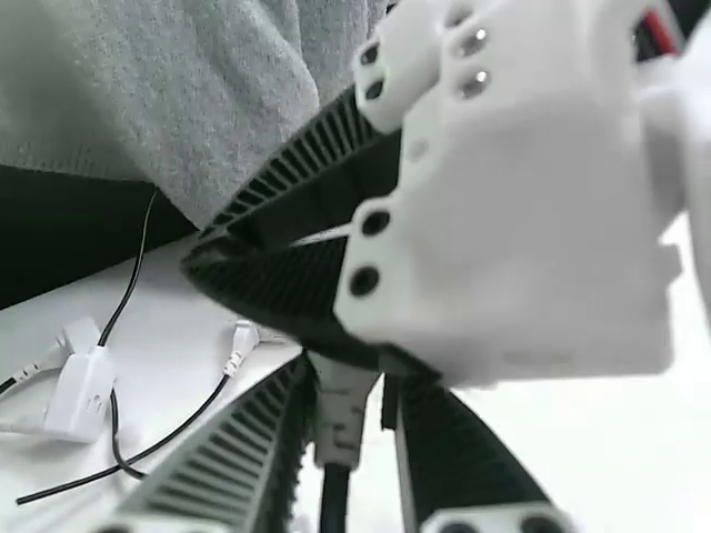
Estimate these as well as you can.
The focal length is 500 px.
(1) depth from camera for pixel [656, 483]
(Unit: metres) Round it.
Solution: 0.25
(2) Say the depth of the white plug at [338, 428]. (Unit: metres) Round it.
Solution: 0.12
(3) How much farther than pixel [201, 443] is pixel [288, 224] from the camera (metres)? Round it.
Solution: 0.04
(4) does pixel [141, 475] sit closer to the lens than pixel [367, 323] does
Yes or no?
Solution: no
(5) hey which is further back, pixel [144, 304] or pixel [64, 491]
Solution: pixel [144, 304]
